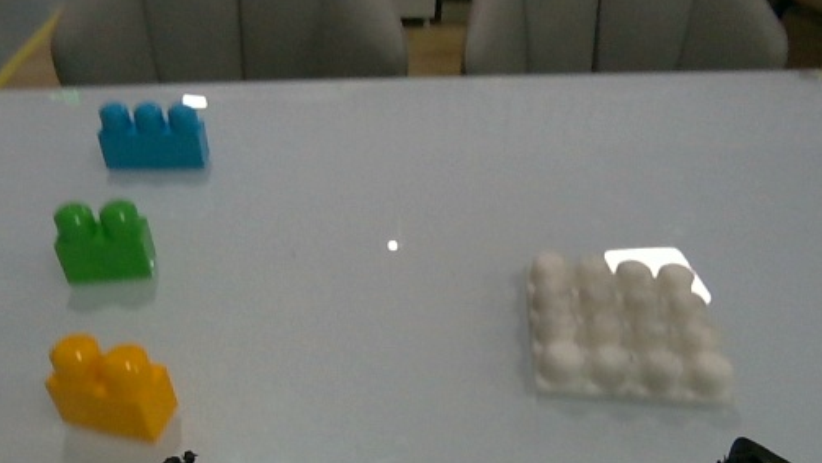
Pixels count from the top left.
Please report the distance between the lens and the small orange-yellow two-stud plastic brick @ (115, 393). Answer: 0.371 m or so.
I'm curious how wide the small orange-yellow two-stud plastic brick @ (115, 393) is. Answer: Best guess: 0.072 m.
